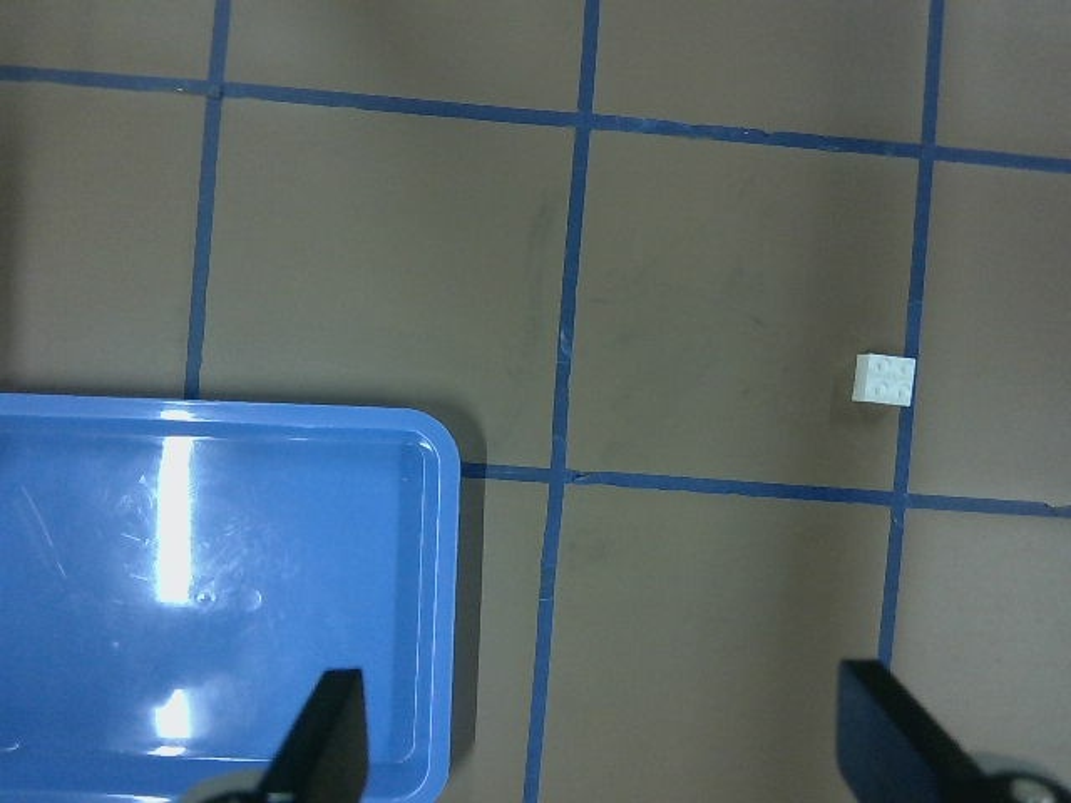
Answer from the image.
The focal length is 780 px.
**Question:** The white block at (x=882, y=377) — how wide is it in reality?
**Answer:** Looks like 37 millimeters.

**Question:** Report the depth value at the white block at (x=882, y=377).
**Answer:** Approximately 523 millimeters.

